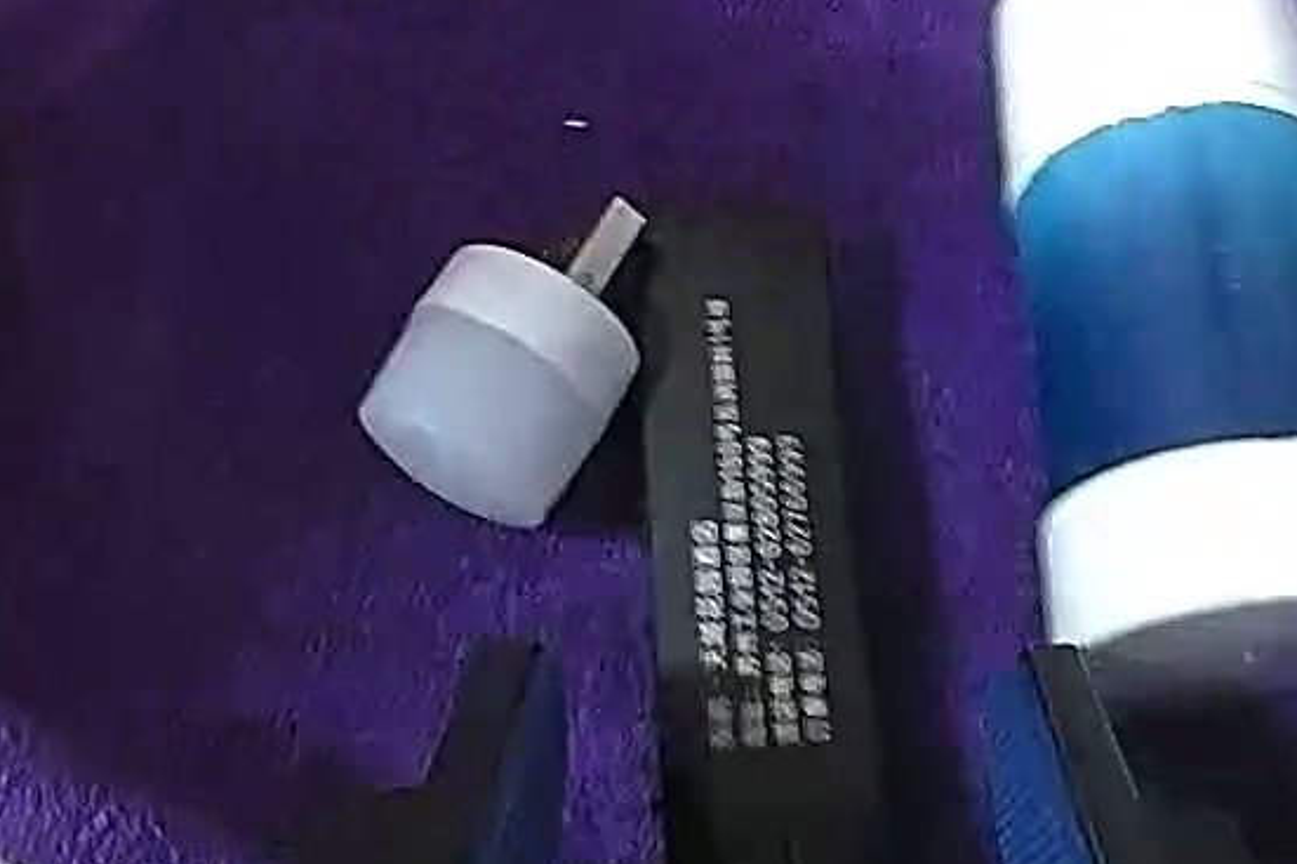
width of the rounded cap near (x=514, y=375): 1 inch.
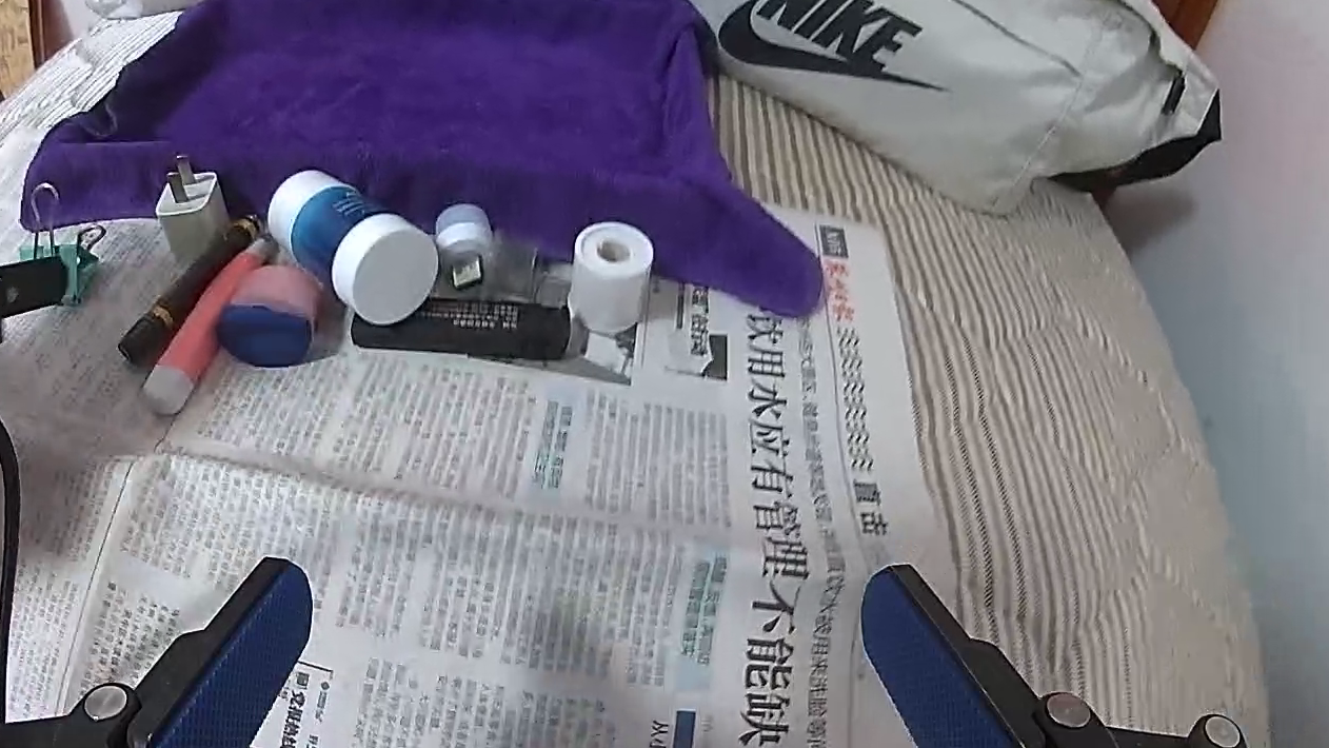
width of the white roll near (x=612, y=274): 1 inch.
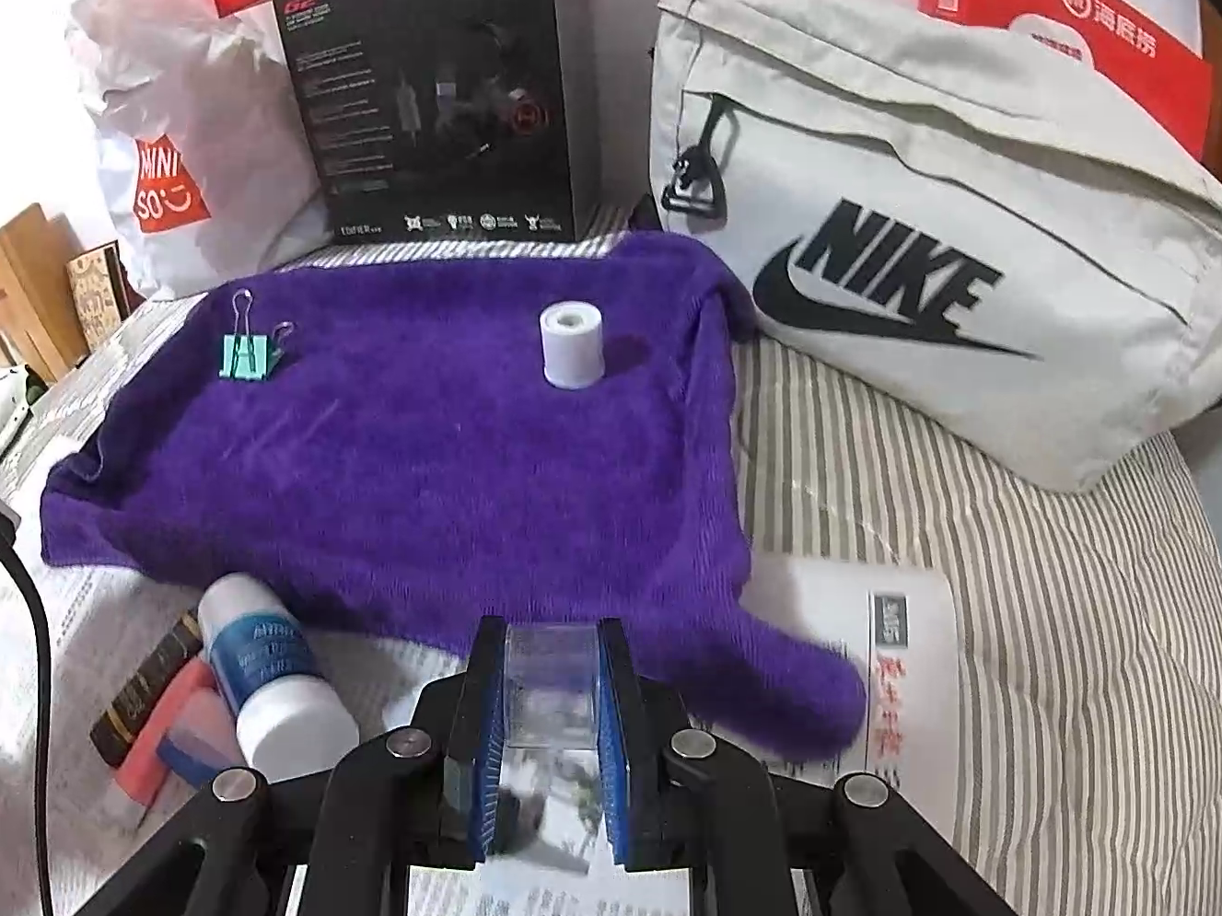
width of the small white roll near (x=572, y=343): 1 inch.
